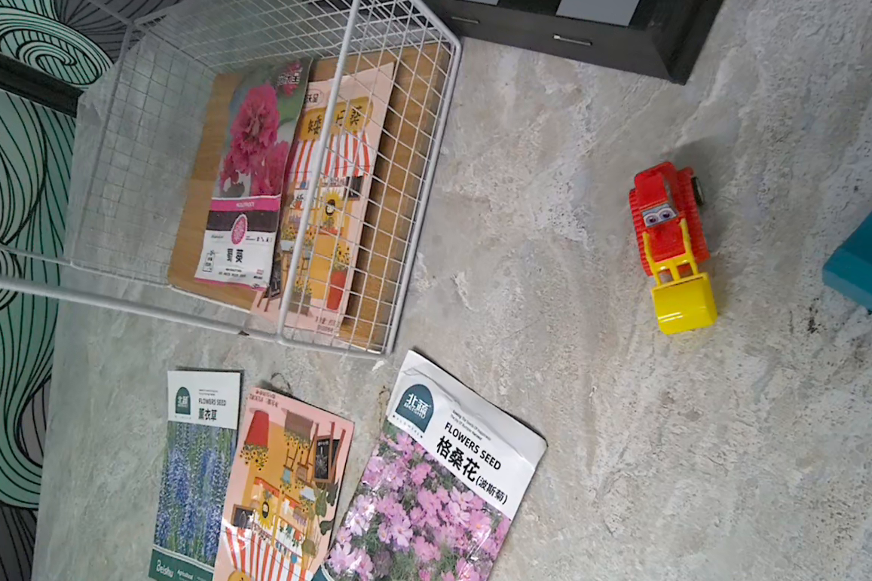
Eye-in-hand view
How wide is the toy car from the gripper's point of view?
Around 3 cm, I'd say.
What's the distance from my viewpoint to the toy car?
Estimated at 22 cm.
